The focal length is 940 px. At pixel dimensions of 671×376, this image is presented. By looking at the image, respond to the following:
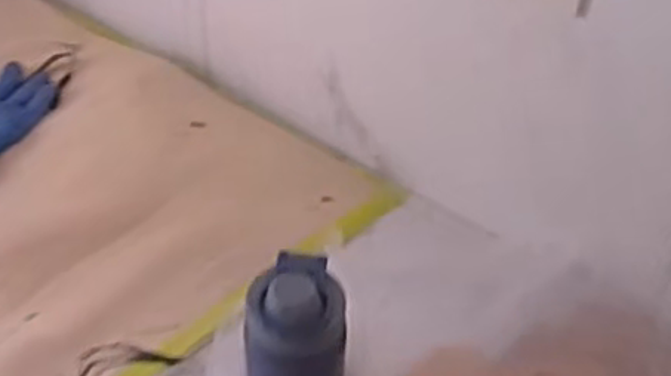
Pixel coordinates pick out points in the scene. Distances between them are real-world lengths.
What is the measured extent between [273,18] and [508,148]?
332mm

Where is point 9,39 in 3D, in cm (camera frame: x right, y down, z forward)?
(-44.8, -20.5, 128.0)

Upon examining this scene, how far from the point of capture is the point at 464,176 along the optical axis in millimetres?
1010

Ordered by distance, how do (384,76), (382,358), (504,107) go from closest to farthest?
(382,358) → (504,107) → (384,76)

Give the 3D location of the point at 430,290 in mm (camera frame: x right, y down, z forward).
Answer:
(93, 101, 921)

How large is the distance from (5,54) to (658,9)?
85.0cm

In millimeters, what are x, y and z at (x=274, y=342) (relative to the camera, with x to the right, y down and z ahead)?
(-40, 103, 614)

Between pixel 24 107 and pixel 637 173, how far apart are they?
0.71 m

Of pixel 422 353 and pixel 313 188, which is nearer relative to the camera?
pixel 422 353

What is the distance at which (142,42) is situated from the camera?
49.98 inches

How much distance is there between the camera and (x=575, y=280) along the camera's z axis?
940 mm

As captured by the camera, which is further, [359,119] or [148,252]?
[359,119]

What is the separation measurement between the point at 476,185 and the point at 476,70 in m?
0.14

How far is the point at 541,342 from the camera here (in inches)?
35.04

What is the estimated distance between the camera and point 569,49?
851 millimetres

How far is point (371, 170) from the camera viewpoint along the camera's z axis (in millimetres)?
1106

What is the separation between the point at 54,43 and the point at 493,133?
63.2 centimetres

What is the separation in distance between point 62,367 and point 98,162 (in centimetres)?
27.8

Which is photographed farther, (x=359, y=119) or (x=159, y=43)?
(x=159, y=43)

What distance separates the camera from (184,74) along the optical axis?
1.21 m

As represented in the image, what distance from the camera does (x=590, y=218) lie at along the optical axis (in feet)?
3.01

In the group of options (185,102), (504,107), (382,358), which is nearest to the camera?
(382,358)

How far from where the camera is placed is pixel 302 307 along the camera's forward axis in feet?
1.99
